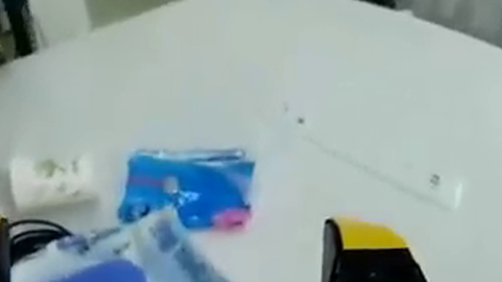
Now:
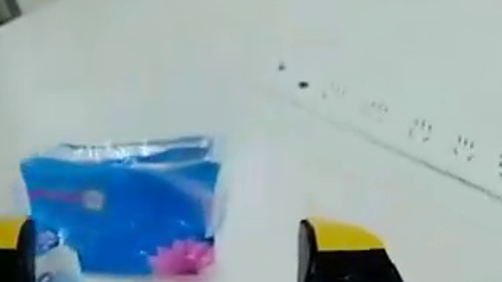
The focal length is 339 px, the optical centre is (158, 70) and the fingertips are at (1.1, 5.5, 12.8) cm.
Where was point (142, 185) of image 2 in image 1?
[205, 176]
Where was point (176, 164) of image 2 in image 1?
[227, 163]
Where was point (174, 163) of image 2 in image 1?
[226, 162]
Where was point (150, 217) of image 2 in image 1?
[210, 195]
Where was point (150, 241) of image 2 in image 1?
[210, 212]
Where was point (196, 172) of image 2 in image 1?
[240, 168]
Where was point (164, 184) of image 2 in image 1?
[220, 175]
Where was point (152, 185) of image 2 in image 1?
[211, 176]
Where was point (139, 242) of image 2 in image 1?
[204, 210]
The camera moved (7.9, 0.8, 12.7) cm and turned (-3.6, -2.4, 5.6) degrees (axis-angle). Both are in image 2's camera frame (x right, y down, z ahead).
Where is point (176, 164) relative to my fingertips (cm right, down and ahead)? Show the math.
In image 1: (227, 163)
Lens distortion: small
Without the rotation = (227, 163) rotated by (3.6, 2.4, -5.6) degrees = (249, 134)
Disparity in x = 249 − 176 = 73 px
Pixels from centre = 249 − 158 = 91 px
Depth = (focal length × move right − pixels from centre × move ahead) / disparity = (339 × 7.9 − 91 × 12.7) / 73 = (2678.1 − 1155.7) / 73 = 1522.4 / 73 = 20.9 cm
Right of the camera ≈ 1.1 cm
Down from the camera ≈ 6.0 cm
From the fingertips = (right, down, depth) − fingertips = (1.1, 6.0, 20.9) − (1.1, 5.5, 12.8) = (0.0, 0.5, 8.1) cm
Between the fingers? no
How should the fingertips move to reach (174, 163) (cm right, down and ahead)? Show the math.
In image 1: (226, 162)
Lens distortion: small
Without the rotation = (226, 162) rotated by (3.6, 2.4, -5.6) degrees = (247, 133)
Disparity in x = 247 − 174 = 73 px
Pixels from centre = 247 − 158 = 89 px
Depth = (focal length × move right − pixels from centre × move ahead) / disparity = (339 × 7.9 − 89 × 12.7) / 73 = (2678.1 − 1130.3) / 73 = 1547.8 / 73 = 21.2 cm
Right of the camera ≈ 1.0 cm
Down from the camera ≈ 6.0 cm
From the fingertips = (right, down, depth) − fingertips = (1.0, 6.0, 21.2) − (1.1, 5.5, 12.8) = (-0.1, 0.5, 8.4) cm
Between the fingers? no
